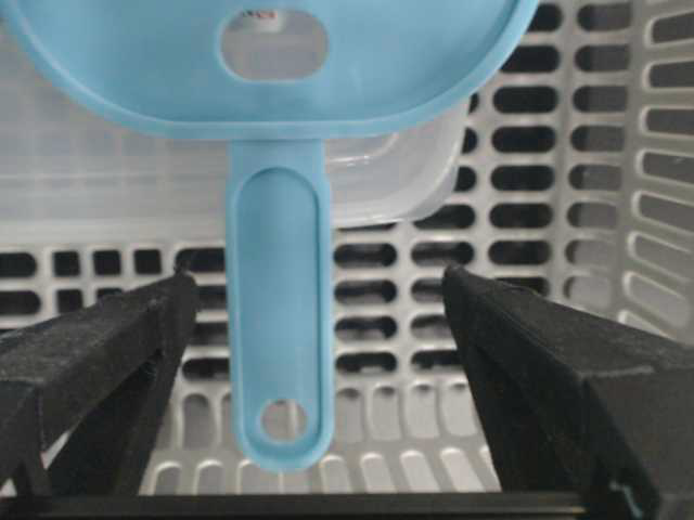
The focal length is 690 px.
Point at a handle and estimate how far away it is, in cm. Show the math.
Position in the image: (278, 189)
Opposite edges: (277, 140), (282, 470)
Apparent size = sqrt((282 - 277)**2 + (470 - 140)**2) = 330 px
True size ~ 8.3 cm
Depth = focal length * true size / apparent size = 690 * 8.3 / 330 = 17.4 cm
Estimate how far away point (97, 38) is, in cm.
15.4
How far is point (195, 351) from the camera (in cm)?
25.7
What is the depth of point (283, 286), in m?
0.168
